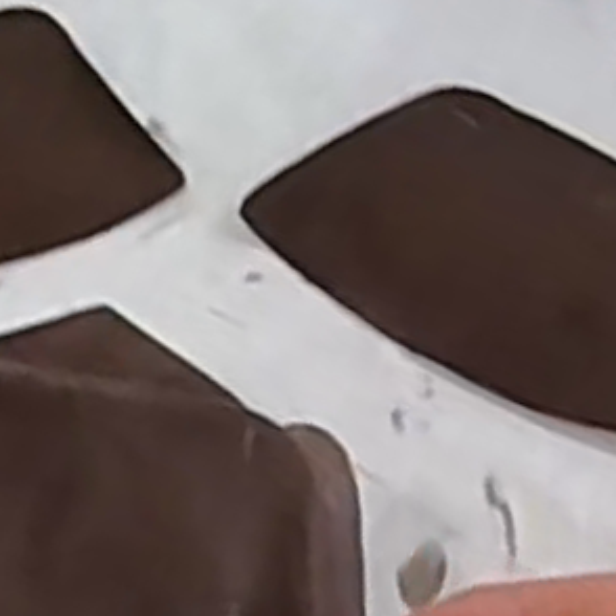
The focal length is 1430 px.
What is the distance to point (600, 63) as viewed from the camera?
0.39 m

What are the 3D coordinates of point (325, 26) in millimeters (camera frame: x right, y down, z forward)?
(5, -79, 398)

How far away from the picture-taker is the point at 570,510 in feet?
1.10

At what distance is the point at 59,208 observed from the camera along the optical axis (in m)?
0.37

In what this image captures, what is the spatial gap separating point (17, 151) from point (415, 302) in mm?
113

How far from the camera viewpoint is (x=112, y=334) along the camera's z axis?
286 mm

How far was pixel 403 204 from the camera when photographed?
36.9cm

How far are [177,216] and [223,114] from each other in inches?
1.32

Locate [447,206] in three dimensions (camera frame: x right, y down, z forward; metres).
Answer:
(0.036, -0.026, 0.369)

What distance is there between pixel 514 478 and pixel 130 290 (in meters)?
0.11

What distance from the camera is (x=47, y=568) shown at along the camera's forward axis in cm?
20.7

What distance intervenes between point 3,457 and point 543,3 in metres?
0.24

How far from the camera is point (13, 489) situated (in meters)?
0.21

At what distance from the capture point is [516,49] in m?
0.39

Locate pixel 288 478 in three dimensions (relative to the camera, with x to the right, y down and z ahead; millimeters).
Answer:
(-3, 24, 203)

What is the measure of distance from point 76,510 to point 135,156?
187 millimetres

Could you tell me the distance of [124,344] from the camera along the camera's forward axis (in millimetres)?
284
